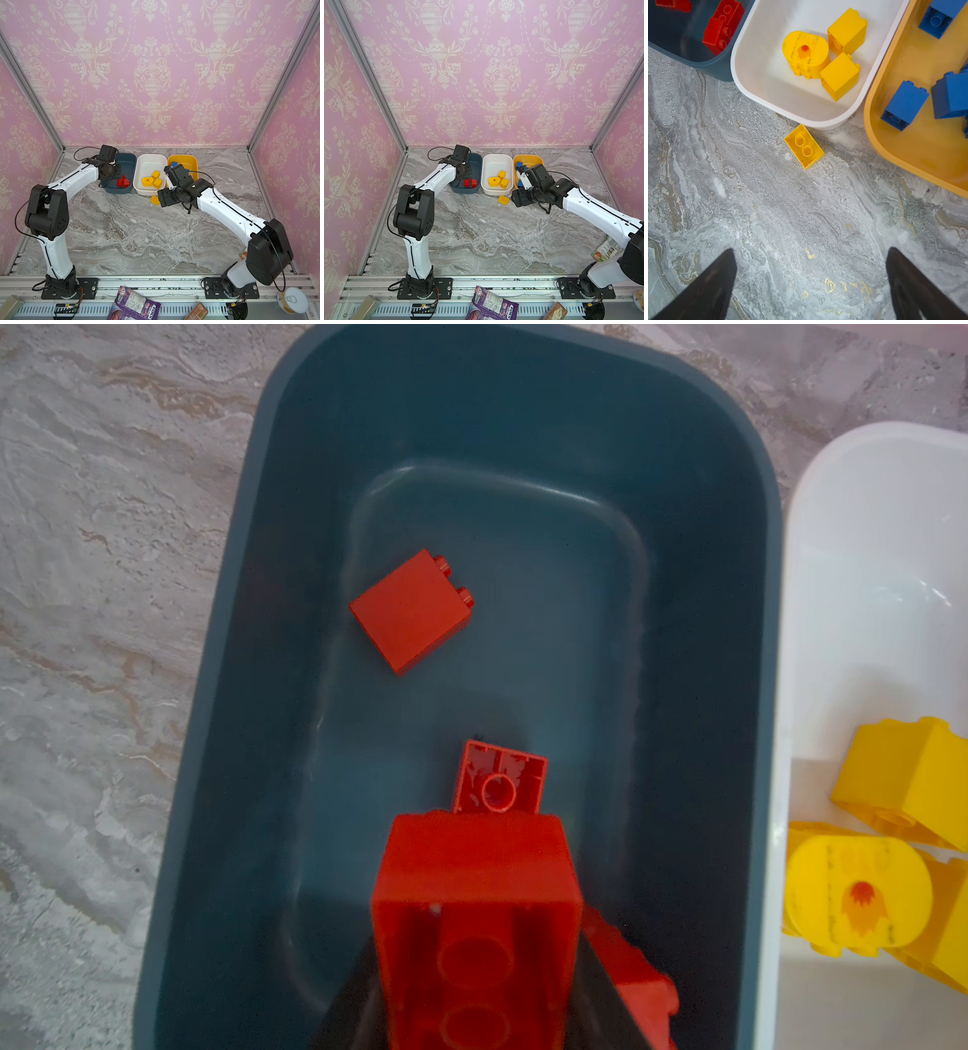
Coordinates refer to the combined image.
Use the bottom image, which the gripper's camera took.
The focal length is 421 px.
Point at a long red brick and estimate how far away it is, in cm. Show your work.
Position in the image: (472, 907)
Endpoints: (376, 940), (577, 940)
Apparent size = 577 - 376 = 201 px
True size: about 3.2 cm
Depth = focal length * true size / apparent size = 421 * 3.2 / 201 = 6.7 cm
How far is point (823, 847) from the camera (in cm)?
16.0
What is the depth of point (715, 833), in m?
0.137
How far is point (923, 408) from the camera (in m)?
0.227
